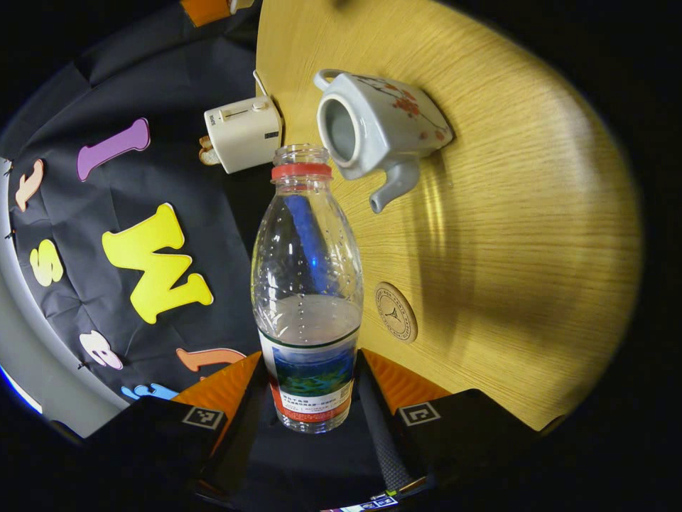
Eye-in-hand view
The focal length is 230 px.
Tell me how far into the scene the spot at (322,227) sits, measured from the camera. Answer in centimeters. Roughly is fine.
10 centimeters.
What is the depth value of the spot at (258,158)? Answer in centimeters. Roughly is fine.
42 centimeters.
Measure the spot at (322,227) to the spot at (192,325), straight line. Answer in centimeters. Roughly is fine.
65 centimeters.
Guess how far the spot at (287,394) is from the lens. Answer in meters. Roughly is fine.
0.11 meters.
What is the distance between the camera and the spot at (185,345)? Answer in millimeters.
527 millimeters.
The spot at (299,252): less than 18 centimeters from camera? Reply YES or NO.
YES.
